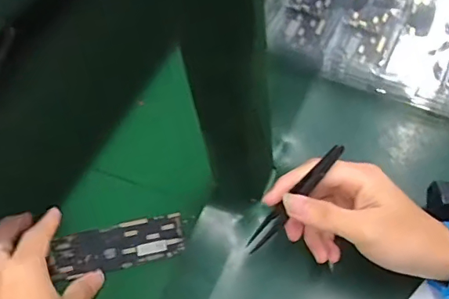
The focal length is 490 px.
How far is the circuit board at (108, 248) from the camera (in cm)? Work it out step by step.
Edges: (48, 264), (185, 232)
True span: about 12.6 cm
Apparent span = sqrt((185 - 48)^2 + (264 - 232)^2) = 141 px
Depth = focal length * true span / apparent span = 490 * 12.6 / 141 = 43.8 cm
